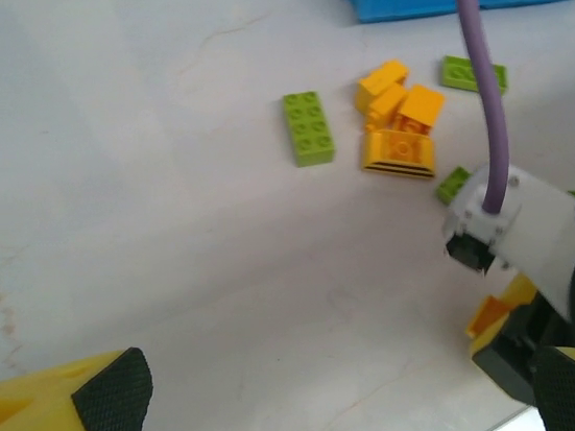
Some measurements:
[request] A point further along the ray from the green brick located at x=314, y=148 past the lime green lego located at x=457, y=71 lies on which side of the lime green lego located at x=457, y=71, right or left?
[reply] right
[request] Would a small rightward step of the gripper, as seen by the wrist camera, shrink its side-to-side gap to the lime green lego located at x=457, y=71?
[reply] yes
